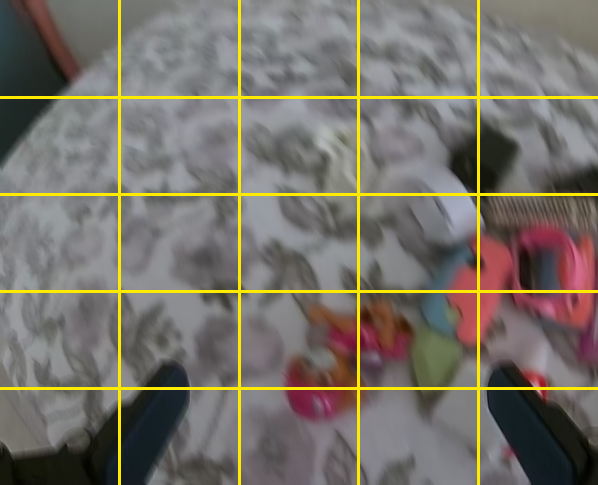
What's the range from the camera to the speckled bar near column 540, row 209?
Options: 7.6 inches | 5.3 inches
7.6 inches
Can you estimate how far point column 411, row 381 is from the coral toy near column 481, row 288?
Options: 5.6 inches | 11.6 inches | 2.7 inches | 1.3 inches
2.7 inches
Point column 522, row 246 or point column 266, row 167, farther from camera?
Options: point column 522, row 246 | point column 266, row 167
point column 266, row 167
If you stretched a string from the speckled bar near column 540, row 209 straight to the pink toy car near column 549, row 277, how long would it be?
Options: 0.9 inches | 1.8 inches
1.8 inches
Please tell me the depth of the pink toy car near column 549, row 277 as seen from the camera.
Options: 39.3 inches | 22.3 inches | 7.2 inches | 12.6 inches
7.2 inches
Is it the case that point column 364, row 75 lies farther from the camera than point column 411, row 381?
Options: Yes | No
Yes
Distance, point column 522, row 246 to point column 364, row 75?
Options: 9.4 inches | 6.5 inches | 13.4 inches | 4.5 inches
9.4 inches
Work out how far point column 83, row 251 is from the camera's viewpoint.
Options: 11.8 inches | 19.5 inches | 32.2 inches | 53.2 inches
11.8 inches
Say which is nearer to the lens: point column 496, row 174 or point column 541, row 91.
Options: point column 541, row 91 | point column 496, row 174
point column 496, row 174
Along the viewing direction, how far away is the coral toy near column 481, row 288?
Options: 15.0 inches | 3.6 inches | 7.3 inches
7.3 inches
